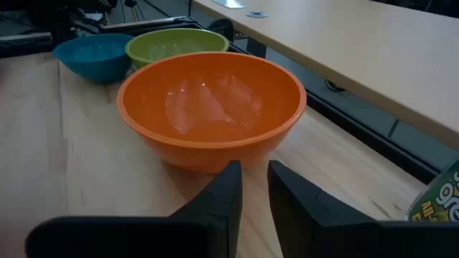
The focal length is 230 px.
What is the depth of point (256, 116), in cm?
34.5
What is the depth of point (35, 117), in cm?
38.1
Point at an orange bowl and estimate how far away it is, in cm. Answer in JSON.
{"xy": [211, 107], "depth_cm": 37.1}
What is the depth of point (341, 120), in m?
0.379
